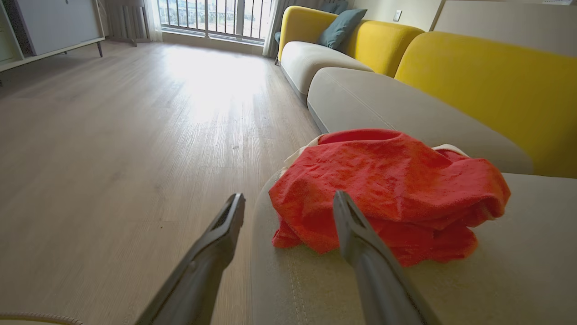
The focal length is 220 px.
Is the surface at 68,125 more remote from the camera than the teal pillow @ 340,24? Reply YES or NO.
NO.
Is the surface at 296,49 more remote from the camera than the surface at 273,148? Reply YES or NO.
YES.
Is the surface at 142,55 more remote from the camera than the surface at 535,94? Reply YES or NO.
YES.
Is the surface at 415,53 more remote from the camera than the surface at 104,152? Reply YES or NO.
YES.
